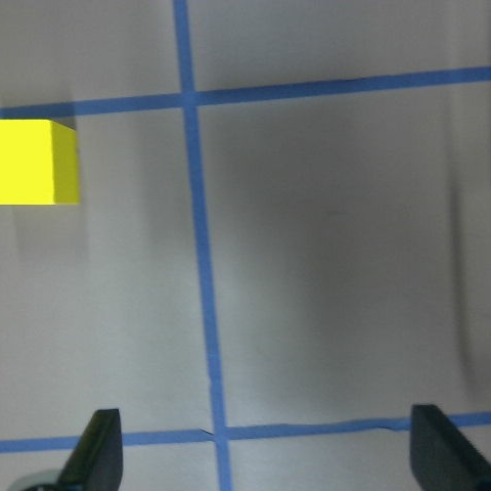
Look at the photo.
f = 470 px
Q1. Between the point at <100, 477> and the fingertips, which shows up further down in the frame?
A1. In the frame, the point at <100, 477> appears further down.

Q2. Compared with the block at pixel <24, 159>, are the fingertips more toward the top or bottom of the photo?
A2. The fingertips are closer to the bottom edge than the block at pixel <24, 159>.

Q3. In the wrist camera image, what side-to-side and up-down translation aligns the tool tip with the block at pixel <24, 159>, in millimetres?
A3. Needs 136 millimetres to the left and 96 millimetres up to point at the block at pixel <24, 159>.

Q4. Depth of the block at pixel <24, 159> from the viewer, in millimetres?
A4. About 287 millimetres from the camera.

